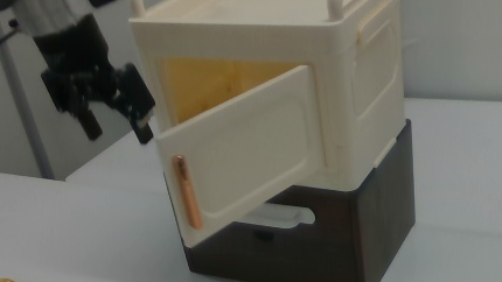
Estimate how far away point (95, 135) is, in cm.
95.4
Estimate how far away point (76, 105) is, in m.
0.902
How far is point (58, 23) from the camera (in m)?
0.790
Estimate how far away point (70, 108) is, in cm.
92.2
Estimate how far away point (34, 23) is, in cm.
78.7
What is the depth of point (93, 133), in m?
0.952
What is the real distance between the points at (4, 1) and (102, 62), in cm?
15.5
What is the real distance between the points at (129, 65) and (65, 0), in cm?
10.0
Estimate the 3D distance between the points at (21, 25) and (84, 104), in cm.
15.2
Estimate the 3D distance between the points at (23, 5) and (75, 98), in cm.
14.4
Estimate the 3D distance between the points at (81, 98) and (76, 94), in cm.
1.6
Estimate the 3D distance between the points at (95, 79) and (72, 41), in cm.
5.9
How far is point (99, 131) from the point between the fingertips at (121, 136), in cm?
4.5
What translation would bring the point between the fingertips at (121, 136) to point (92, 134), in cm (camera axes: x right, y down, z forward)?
-4.3, -0.5, 1.4
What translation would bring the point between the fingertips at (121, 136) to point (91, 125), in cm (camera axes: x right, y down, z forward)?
-4.3, -1.7, 1.0
